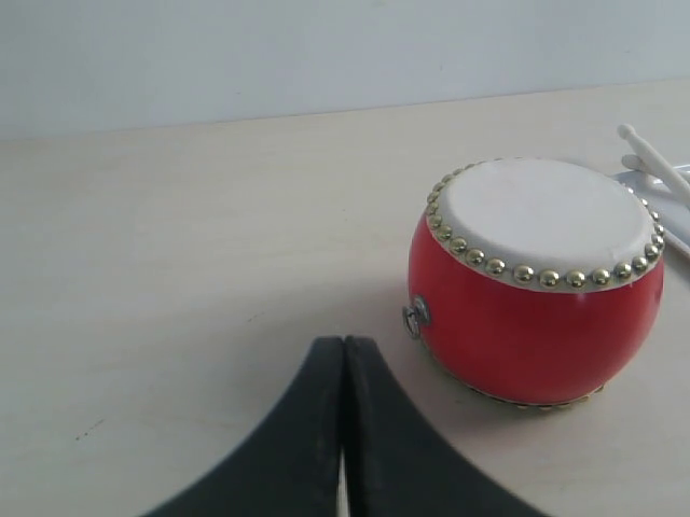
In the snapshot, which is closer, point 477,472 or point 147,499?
point 477,472

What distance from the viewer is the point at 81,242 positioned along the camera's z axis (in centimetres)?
47.2

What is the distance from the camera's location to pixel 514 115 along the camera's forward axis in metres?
0.648

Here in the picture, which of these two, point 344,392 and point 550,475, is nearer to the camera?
point 344,392

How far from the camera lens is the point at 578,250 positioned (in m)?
0.264

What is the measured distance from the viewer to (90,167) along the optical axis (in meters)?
0.588

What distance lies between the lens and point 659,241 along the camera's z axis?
0.919ft

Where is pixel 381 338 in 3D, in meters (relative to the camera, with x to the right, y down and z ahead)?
(0.026, 0.072, 0.365)

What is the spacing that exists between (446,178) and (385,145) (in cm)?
27.7

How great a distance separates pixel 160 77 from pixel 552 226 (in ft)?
1.682

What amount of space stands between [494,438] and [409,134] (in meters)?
0.397

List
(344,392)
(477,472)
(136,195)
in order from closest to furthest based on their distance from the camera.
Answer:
1. (477,472)
2. (344,392)
3. (136,195)

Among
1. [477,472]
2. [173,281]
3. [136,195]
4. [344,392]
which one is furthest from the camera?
[136,195]

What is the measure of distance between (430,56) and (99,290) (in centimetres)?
46.2

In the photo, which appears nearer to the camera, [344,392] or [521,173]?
[344,392]

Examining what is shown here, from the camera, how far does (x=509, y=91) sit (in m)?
0.698

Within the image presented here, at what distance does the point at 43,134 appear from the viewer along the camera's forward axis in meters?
0.654

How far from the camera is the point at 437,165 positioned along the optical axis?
0.557m

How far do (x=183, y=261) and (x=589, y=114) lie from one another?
1.635 ft

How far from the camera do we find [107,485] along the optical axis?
289mm

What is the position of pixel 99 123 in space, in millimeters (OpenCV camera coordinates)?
(-298, -137, 655)

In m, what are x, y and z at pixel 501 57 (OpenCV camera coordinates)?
(0.198, -0.222, 0.669)

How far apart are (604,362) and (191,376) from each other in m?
0.245
